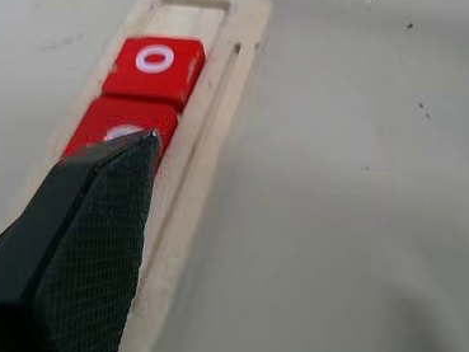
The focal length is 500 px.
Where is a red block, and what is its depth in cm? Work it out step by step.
Position in the image: (155, 67)
Endpoints: (116, 59), (197, 77)
Apparent size = sqrt((197 - 116)^2 + (77 - 59)^2) = 83 px
Real size: about 3.3 cm
Depth = focal length * real size / apparent size = 500 * 3.3 / 83 = 19.9 cm
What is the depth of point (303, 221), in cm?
15.4
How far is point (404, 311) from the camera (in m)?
0.134
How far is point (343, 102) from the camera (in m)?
0.187
